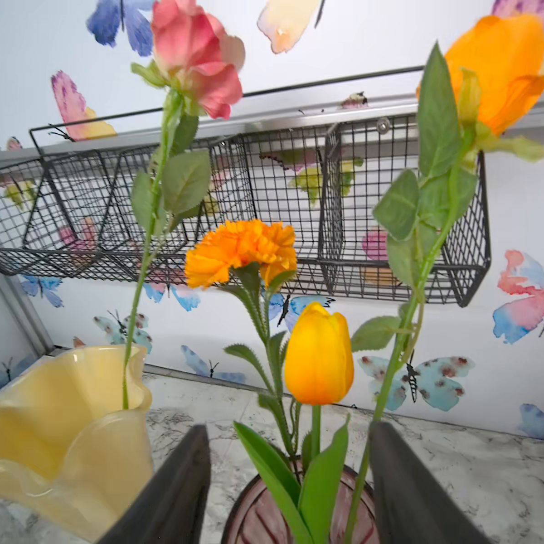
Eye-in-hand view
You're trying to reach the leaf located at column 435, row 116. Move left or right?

right

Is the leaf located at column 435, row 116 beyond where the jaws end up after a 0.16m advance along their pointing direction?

no

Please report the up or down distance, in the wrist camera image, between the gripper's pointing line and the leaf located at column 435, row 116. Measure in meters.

up 0.084

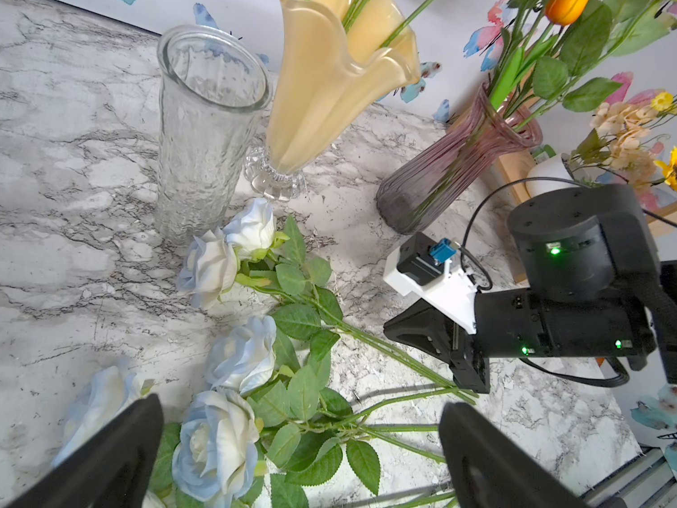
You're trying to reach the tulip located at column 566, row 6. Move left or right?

right

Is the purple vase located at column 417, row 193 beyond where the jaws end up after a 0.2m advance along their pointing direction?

yes

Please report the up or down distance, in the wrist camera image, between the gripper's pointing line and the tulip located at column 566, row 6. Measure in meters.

up 0.153

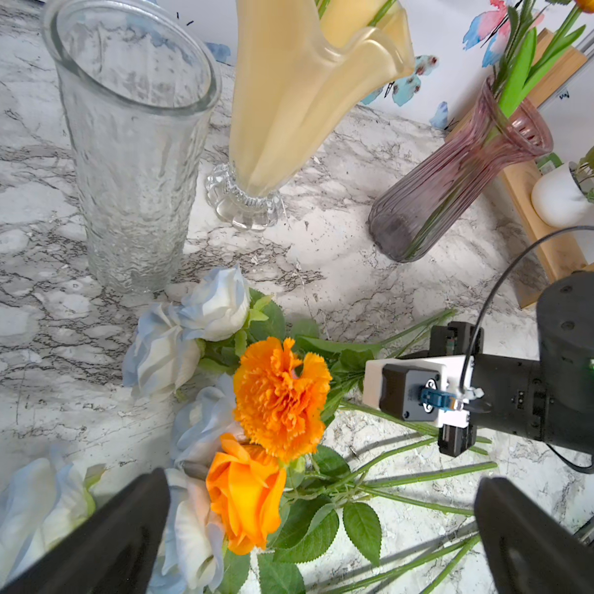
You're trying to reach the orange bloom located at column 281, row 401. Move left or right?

left

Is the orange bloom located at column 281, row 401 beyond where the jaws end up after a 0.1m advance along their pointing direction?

no

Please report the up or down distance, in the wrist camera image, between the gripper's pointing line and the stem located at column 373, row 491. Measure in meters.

down 0.219

